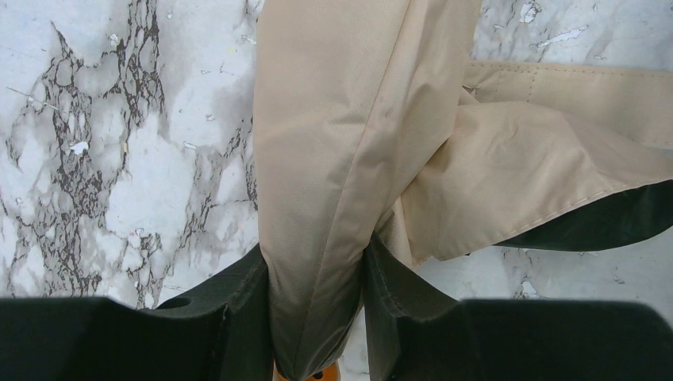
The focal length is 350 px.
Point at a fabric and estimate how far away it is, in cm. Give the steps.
Position in the image: (412, 150)
Endpoints: (258, 190), (623, 190)
Apparent size = 623 - 258 = 365 px
Actual size ~ 10.2 cm
Depth = focal length * actual size / apparent size = 350 * 10.2 / 365 = 9.8 cm
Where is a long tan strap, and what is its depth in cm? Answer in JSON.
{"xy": [620, 98], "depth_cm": 14.3}
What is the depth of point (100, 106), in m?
0.17
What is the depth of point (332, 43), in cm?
9.4
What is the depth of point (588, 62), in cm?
14.4
